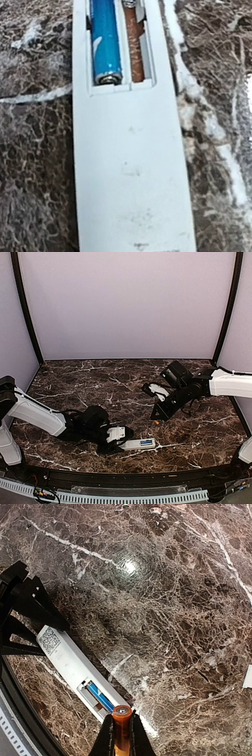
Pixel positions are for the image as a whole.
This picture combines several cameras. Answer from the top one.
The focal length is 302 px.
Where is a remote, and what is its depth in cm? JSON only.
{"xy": [134, 175], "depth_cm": 9.0}
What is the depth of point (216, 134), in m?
0.113
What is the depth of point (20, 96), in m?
0.130
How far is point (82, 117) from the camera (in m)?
0.100
